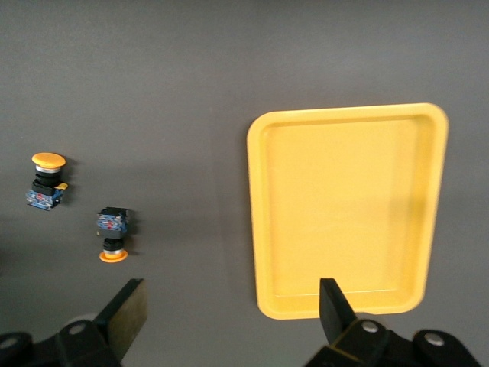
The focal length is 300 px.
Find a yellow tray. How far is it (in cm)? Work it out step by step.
Location: (348, 206)
Edges: (251, 217), (437, 206)
Apparent span = √((437 − 251)² + (217 − 206)²) = 186 px
Actual span ≈ 26.8 cm
Distance from the camera = focal length × actual span / apparent span = 300 × 26.8 / 186 = 43.2 cm
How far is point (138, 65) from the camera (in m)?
0.395
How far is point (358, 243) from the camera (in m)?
0.472
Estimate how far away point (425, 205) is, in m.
0.425
